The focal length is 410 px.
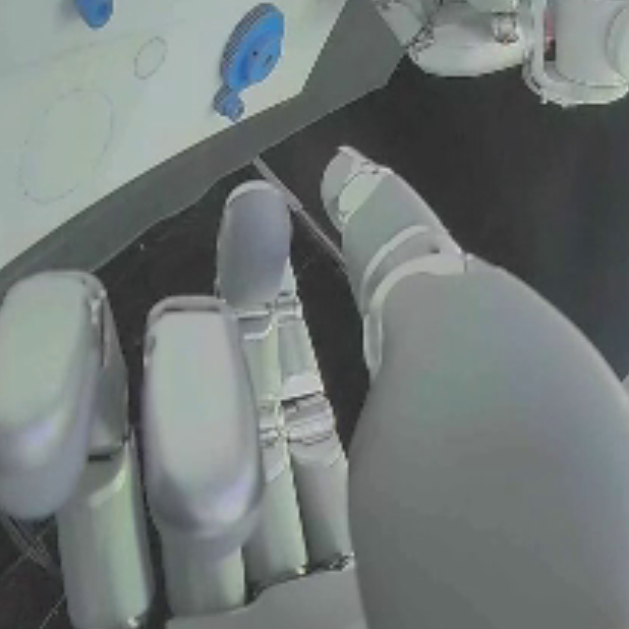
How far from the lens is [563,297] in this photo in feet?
3.445

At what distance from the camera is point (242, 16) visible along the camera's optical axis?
0.269m

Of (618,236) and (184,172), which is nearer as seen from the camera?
(184,172)

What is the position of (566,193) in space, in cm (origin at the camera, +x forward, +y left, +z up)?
(97.7, -68.6, 27.4)

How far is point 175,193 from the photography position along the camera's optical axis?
14.64 inches

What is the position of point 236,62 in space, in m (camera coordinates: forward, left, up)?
(0.284, 0.061, 0.148)

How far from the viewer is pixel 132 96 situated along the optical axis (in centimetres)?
22.9

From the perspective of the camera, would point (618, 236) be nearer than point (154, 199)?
No

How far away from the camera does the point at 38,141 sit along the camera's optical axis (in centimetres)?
18.3

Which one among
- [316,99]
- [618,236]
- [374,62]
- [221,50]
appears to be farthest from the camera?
[618,236]

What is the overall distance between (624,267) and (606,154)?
0.910ft

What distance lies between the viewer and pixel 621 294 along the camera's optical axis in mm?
998

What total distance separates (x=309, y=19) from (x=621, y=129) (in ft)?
3.284

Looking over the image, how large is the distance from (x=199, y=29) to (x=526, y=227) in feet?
3.416

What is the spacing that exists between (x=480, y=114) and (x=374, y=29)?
1.872 ft

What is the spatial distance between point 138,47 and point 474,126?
0.958 meters

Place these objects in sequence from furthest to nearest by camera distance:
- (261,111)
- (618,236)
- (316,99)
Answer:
(618,236)
(316,99)
(261,111)

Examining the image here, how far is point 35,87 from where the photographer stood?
159mm

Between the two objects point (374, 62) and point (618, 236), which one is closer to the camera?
point (374, 62)

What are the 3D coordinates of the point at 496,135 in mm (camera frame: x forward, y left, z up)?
(974, -468, 383)

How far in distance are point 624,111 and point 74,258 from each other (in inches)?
48.17

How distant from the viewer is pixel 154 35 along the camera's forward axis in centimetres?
20.8

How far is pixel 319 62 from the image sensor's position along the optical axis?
452 mm
